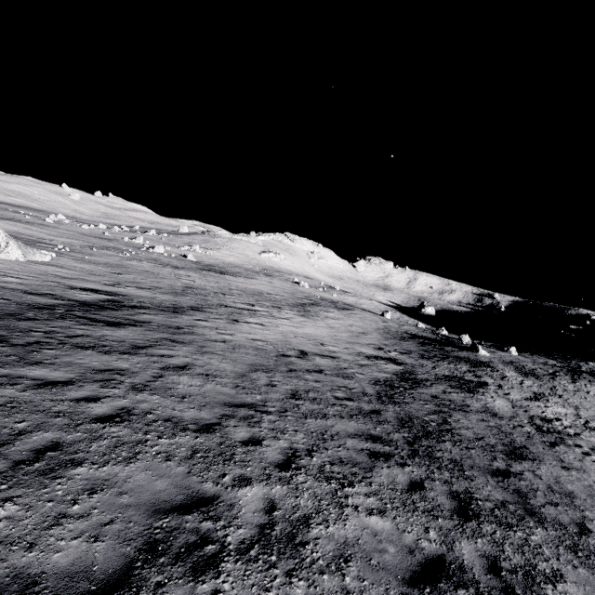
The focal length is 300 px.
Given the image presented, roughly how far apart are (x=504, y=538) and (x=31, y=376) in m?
11.5

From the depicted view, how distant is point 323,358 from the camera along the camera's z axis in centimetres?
1702

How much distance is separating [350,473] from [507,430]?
10.2 m

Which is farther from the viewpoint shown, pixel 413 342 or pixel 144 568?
pixel 413 342

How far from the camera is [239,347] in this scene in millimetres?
15117

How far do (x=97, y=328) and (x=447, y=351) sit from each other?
2883 centimetres

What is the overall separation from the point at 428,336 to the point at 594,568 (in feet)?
110

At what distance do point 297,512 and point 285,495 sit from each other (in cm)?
41

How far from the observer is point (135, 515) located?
449cm

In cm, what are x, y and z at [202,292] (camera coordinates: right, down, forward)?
(-893, -48, 2788)

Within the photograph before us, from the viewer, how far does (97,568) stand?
3.63 m

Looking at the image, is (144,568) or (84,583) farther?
(144,568)

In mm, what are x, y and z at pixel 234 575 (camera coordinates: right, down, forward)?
(-839, 3709, 3977)

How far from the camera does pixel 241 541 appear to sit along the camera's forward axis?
14.8 ft

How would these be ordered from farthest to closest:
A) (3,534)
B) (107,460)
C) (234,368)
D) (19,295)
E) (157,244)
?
(157,244)
(19,295)
(234,368)
(107,460)
(3,534)

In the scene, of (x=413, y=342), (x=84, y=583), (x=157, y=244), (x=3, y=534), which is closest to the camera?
(x=84, y=583)

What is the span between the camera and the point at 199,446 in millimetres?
6535

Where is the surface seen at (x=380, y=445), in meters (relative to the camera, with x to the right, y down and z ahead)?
(2.45, 4.37, 8.77)

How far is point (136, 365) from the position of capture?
9805 millimetres

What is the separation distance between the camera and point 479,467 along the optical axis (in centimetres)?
901

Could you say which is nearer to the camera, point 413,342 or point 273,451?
point 273,451

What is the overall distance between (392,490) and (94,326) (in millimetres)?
12474

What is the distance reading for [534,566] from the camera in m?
5.56
